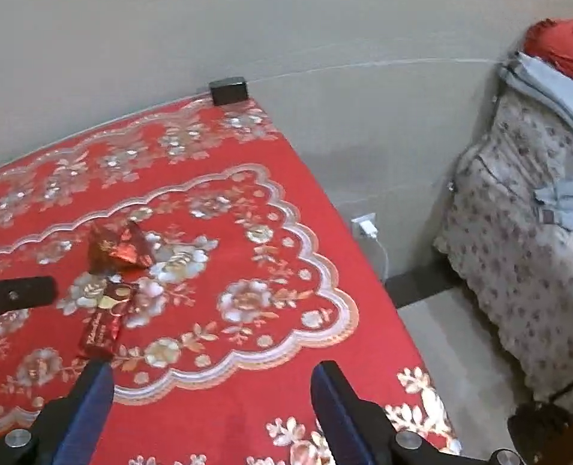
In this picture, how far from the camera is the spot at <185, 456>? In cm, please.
The spot at <185, 456> sits about 21.5 cm away.
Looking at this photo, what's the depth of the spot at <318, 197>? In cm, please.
Approximately 42.1 cm.
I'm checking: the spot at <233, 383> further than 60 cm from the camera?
no
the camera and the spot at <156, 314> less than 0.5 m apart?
yes
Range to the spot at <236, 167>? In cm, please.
48.0 cm, roughly.
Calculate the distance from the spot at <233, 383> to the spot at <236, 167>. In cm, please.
Roughly 29.9 cm.
